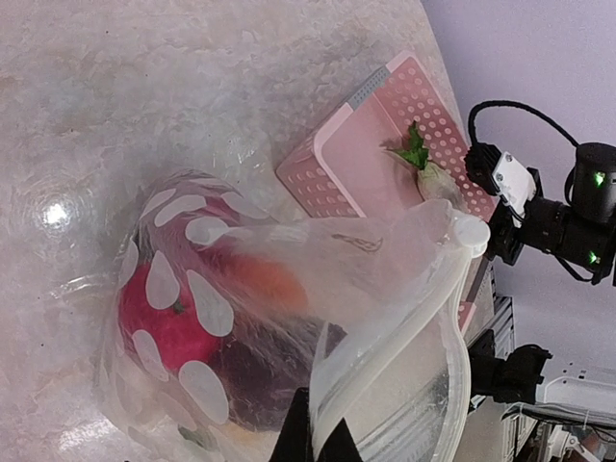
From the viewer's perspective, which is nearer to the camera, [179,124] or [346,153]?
[179,124]

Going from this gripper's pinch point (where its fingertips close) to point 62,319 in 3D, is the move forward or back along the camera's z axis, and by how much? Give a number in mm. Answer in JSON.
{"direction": "forward", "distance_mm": 119}

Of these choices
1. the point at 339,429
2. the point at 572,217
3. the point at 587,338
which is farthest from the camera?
the point at 587,338

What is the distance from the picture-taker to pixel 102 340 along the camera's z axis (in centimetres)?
23.1

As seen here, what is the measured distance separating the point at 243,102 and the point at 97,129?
0.143 metres

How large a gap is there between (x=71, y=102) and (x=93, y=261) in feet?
0.442

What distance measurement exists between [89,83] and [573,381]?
2.137 ft

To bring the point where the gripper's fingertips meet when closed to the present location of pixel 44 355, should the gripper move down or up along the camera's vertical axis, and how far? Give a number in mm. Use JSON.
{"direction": "down", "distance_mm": 48}

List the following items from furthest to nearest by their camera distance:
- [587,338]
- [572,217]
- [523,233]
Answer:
[587,338] > [523,233] > [572,217]

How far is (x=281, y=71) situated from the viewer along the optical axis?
1.117ft

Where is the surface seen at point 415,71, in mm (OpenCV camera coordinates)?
(125, -188, 356)

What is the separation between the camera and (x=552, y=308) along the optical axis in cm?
57.2

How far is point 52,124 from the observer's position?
213 mm

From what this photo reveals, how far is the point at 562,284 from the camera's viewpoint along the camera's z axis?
0.543m

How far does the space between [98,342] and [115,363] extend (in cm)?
3.0

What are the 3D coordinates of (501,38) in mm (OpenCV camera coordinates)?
(360, -359, 493)

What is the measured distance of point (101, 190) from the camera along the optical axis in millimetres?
239

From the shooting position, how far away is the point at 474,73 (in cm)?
56.1

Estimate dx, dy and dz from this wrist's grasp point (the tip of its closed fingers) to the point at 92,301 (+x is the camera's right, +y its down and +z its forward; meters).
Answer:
(-0.173, 0.005, 0.136)

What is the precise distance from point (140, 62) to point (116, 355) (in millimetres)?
248

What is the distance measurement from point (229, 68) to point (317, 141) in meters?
0.135

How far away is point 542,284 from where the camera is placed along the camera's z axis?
580 mm

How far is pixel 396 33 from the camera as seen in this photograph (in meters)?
0.464

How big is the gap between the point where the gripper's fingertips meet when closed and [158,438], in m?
0.223

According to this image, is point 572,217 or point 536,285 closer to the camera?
point 572,217

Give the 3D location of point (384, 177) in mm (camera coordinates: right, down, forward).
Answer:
(94, -68, 415)
